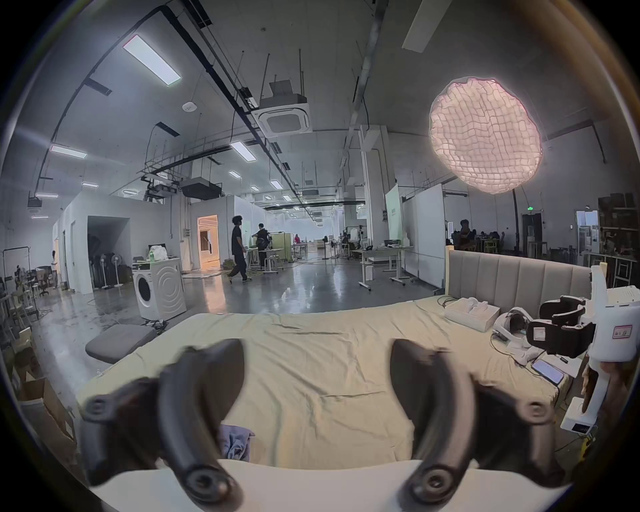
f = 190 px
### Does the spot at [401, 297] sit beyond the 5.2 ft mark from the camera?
yes

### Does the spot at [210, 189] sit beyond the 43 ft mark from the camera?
no

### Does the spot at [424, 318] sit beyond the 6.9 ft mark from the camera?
no

